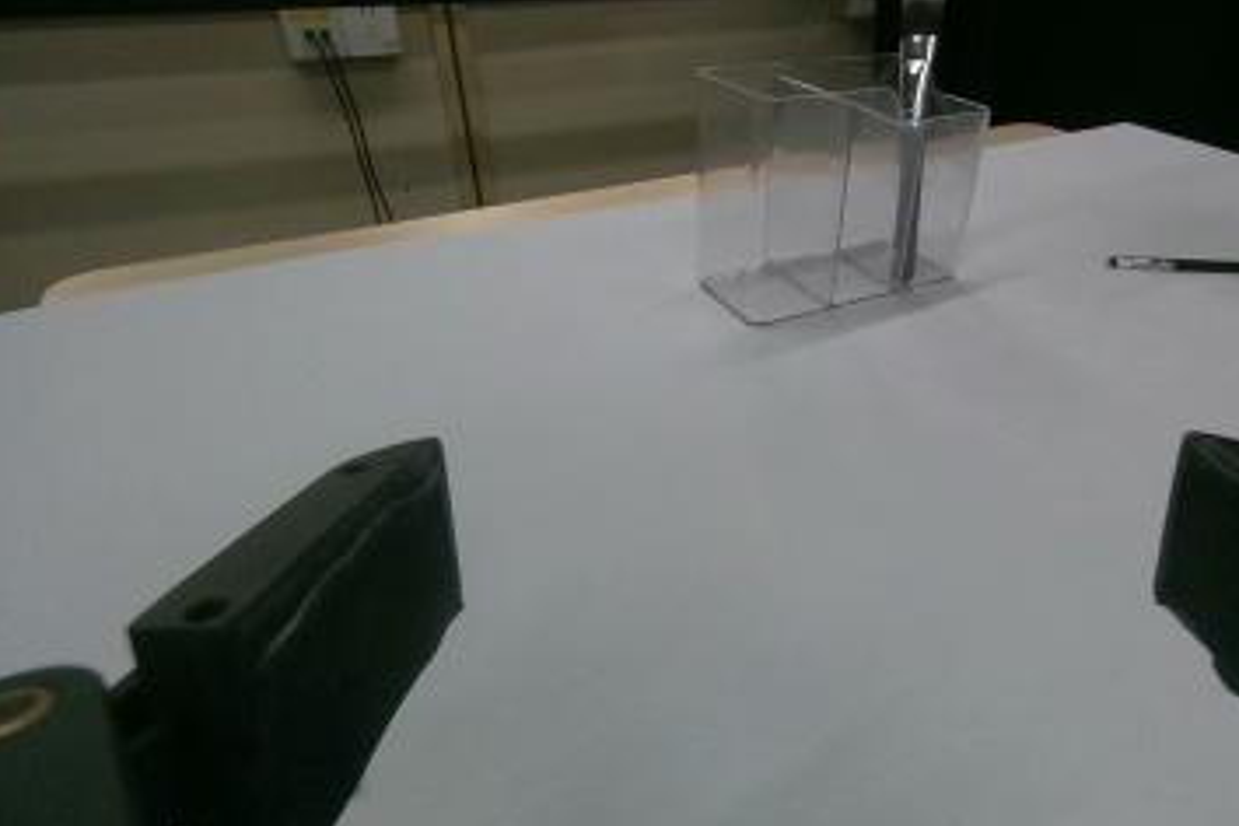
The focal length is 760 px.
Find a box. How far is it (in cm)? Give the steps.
Pixel: (831, 208)
Edge pixels: (699, 201), (976, 163)
Apparent size = sqrt((976 - 699)**2 + (201 - 163)**2) = 280 px
Real size ~ 13.2 cm
Depth = focal length * real size / apparent size = 760 * 13.2 / 280 = 35.8 cm
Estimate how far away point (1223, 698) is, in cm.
19.5
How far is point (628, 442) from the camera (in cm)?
27.5
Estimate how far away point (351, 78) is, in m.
1.273
